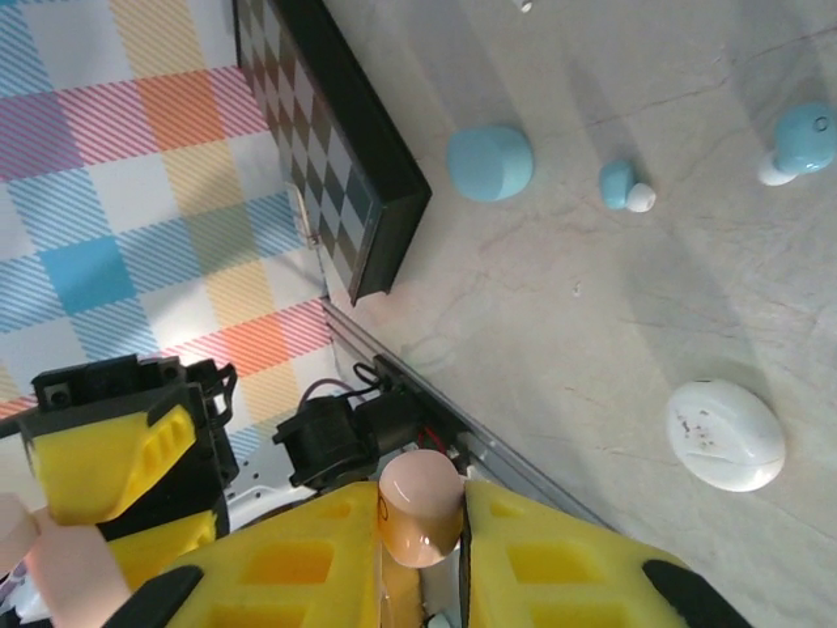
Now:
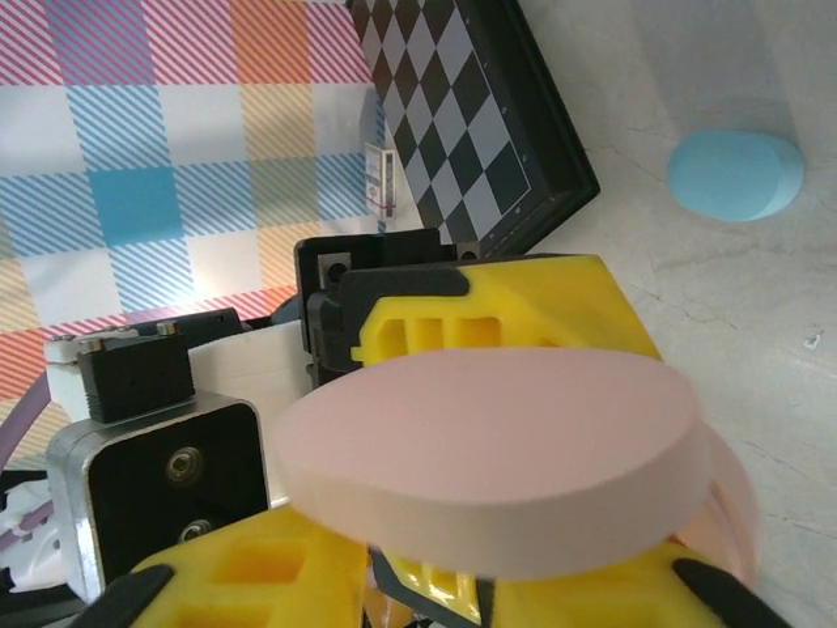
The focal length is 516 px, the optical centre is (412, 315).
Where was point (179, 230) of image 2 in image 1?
[131, 290]
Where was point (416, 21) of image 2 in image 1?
[278, 73]
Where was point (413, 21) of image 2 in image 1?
[277, 74]
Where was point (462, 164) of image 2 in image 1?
[332, 189]
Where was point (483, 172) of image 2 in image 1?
[345, 193]
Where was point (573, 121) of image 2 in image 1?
[403, 136]
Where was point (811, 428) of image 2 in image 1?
[596, 365]
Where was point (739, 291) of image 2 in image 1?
[528, 258]
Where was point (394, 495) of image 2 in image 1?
moved
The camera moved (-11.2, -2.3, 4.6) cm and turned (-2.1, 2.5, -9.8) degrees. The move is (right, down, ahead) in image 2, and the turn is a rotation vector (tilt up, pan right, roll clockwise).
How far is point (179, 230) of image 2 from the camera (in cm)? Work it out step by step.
Same point in image 1: (131, 290)
Lens distortion: small
Without the rotation = (131, 290) rotated by (2.1, -2.5, 9.8) degrees = (110, 219)
Disparity in x = 110 − 179 = -69 px
Pixels from centre = 110 − 412 = -302 px
Depth = (focal length × move right − pixels from centre × move ahead) / disparity = (516 × (-11.2) − (-302) × 4.6) / (-69) = (-5779.2 − (-1389.2)) / (-69) = -4390 / (-69) = 63.6 cm
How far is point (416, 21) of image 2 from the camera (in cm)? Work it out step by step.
Same point in image 1: (278, 73)
Lens distortion: small
Without the rotation = (278, 73) rotated by (2.1, -2.5, 9.8) degrees = (297, 25)
Disparity in x = 297 − 416 = -119 px
Pixels from centre = 297 − 412 = -115 px
Depth = (focal length × move right − pixels from centre × move ahead) / disparity = (516 × (-11.2) − (-115) × 4.6) / (-119) = (-5779.2 − (-529)) / (-119) = -5250.2 / (-119) = 44.1 cm
